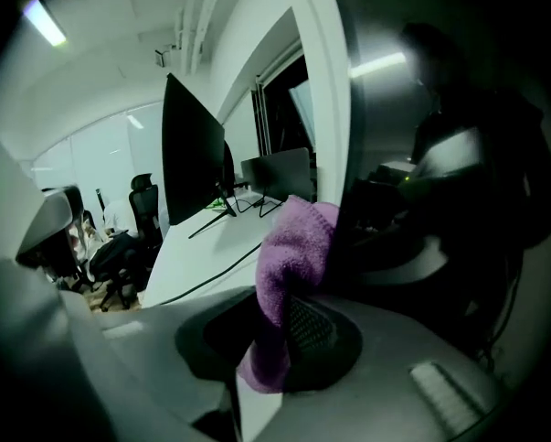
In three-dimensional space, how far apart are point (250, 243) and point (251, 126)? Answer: It comes to 1333 mm.
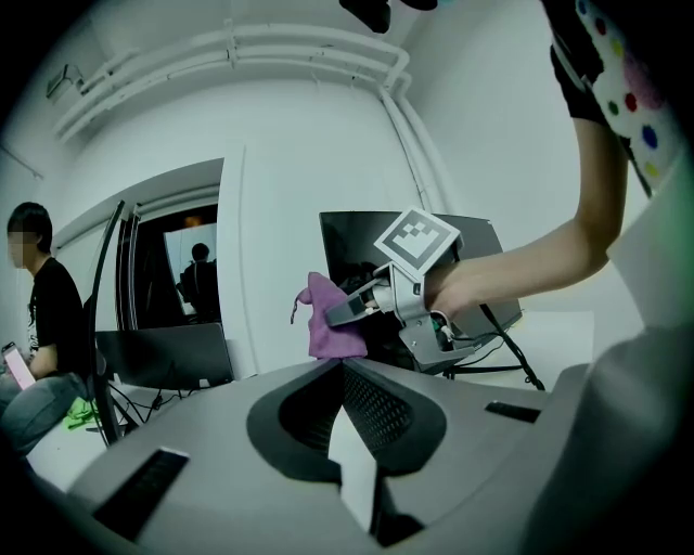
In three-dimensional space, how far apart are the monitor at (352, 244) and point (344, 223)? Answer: It comes to 49 mm.
